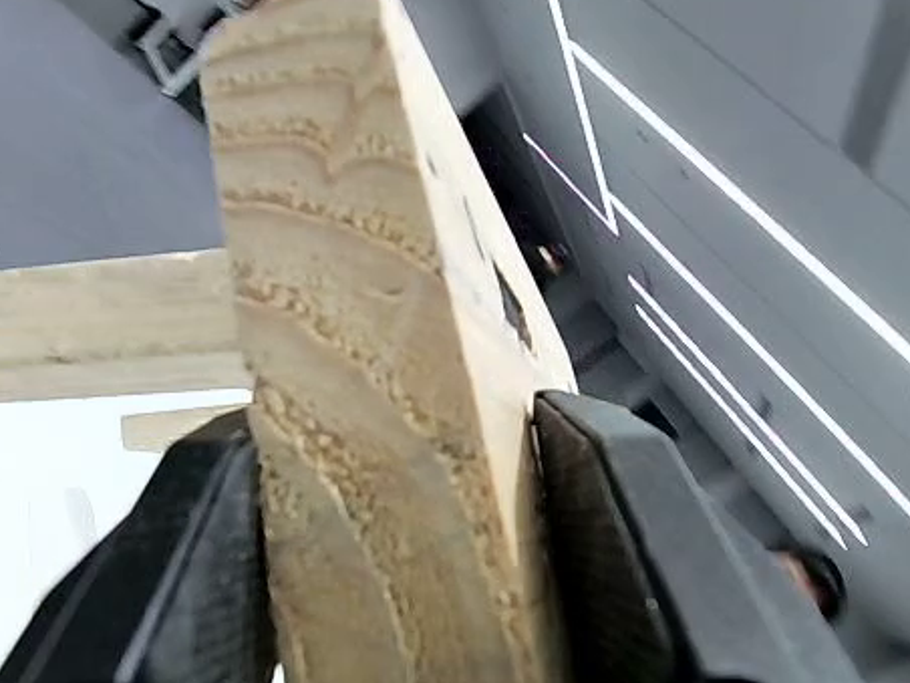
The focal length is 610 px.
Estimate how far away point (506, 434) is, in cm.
7.5
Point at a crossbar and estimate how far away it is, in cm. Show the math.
Position in the image: (25, 321)
Opposite edges: (25, 268), (35, 396)
Apparent span = √((35 − 25)² + (396 − 268)²) = 128 px
True span ≈ 2.9 cm
Distance from the camera = focal length × true span ÷ apparent span = 610 × 2.9 ÷ 128 = 13.8 cm
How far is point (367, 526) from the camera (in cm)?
6.9
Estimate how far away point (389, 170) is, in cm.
8.0
